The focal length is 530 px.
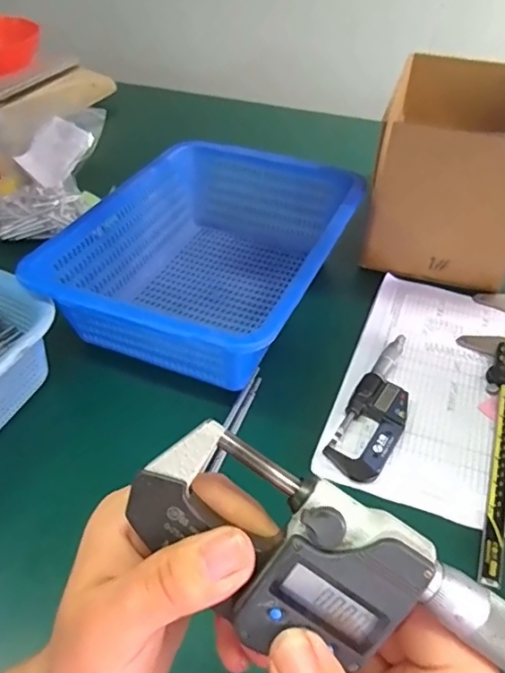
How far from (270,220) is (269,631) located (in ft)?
1.991

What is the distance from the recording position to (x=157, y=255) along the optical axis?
2.272 ft

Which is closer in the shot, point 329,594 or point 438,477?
point 329,594

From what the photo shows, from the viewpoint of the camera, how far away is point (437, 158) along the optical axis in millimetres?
587

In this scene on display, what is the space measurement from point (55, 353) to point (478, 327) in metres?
0.484

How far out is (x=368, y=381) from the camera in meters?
0.533

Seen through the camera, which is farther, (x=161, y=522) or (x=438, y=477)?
(x=438, y=477)

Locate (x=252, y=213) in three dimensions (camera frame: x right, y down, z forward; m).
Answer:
(0.001, -0.168, 0.728)

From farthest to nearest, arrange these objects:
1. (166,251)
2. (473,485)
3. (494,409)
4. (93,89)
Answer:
(93,89)
(166,251)
(494,409)
(473,485)

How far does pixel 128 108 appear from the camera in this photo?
109.2 cm

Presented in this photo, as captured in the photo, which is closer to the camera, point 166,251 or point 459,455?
point 459,455

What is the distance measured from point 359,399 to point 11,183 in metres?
0.573

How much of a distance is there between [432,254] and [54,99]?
69.0 centimetres

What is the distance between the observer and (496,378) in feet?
1.769

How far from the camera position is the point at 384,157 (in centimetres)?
60.0

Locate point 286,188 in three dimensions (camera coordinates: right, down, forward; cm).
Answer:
(4.5, -19.5, 70.2)

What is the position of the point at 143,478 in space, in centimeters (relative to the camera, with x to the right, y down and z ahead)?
(-3.6, 4.7, 17.9)

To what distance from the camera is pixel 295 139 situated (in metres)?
1.181

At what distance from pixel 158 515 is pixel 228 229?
0.601 meters

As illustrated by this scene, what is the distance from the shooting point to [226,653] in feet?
0.617

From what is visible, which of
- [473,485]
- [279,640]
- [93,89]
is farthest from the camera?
[93,89]

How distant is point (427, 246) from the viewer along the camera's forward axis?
0.647 meters

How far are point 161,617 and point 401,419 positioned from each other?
37.1 cm
